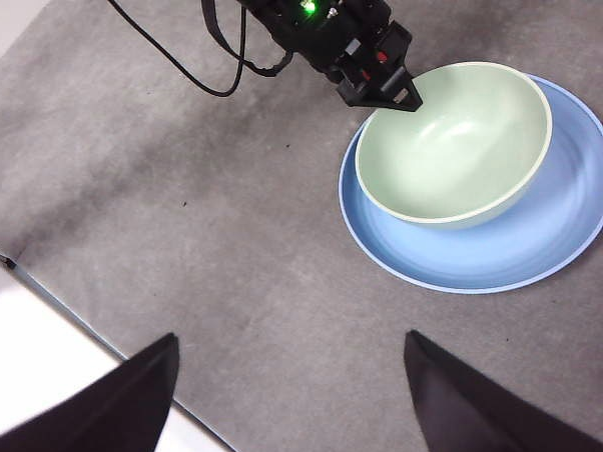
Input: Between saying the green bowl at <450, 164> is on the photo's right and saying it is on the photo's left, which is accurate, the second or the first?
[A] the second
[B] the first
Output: [B]
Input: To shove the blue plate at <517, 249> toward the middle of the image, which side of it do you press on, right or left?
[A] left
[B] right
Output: [B]
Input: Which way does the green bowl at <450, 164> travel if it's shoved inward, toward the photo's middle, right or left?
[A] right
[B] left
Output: [B]
